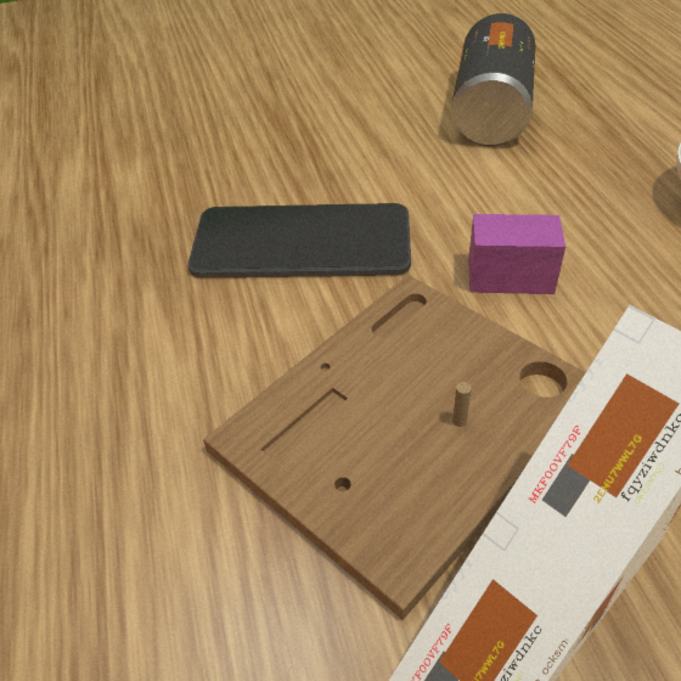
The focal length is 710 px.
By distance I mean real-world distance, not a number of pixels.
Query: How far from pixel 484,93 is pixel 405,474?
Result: 0.344 m
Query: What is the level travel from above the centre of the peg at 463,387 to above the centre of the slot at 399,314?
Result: 0.091 m
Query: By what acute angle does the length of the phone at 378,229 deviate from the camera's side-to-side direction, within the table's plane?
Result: 2 degrees
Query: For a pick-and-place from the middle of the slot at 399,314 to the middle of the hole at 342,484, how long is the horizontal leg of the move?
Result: 0.131 m
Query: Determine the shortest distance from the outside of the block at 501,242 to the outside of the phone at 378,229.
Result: 0.041 m
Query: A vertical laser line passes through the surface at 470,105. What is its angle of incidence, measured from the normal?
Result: 90 degrees
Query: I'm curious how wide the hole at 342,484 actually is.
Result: 0.009 m
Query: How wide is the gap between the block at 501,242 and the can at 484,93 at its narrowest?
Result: 0.144 m
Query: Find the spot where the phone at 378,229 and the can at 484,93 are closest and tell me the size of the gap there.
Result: 0.104 m
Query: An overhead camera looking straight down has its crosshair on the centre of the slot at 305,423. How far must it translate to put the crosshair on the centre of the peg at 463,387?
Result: 0.087 m
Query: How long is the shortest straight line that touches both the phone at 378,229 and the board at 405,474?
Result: 0.012 m
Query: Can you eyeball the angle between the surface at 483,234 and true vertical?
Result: 90 degrees
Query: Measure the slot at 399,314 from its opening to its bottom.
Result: 0.007 m
